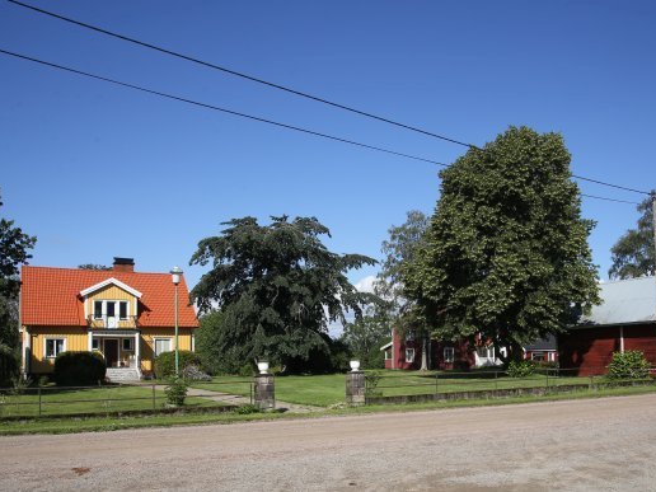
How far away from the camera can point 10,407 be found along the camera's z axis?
20736 millimetres

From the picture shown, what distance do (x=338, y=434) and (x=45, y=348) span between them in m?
35.2

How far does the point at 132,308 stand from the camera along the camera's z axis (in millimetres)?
47733

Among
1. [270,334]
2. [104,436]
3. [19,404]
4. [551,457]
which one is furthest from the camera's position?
[270,334]

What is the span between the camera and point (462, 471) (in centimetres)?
1033

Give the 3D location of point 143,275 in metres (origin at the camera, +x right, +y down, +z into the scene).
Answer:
(-13.44, 2.13, 51.73)

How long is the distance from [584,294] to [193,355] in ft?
74.2

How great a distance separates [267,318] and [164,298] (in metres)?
9.89

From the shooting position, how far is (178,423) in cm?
1878

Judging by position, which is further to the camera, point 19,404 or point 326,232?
point 326,232

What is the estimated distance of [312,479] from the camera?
32.6 feet

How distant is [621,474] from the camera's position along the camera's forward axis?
9.88 meters

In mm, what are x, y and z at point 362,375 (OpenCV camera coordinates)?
(1171, 4301, 23142)

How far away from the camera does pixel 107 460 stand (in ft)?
39.8

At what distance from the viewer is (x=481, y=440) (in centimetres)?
1358

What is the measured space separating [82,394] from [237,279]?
781 inches

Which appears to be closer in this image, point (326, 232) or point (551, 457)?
point (551, 457)

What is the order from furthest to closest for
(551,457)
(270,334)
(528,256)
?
(270,334)
(528,256)
(551,457)

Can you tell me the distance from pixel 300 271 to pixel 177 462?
3486 cm

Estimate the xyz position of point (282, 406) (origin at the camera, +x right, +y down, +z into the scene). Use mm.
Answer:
(-1503, 5389, 23614)

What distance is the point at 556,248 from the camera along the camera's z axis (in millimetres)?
37115

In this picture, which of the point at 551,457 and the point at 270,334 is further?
the point at 270,334

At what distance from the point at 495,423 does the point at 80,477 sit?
9.97 metres
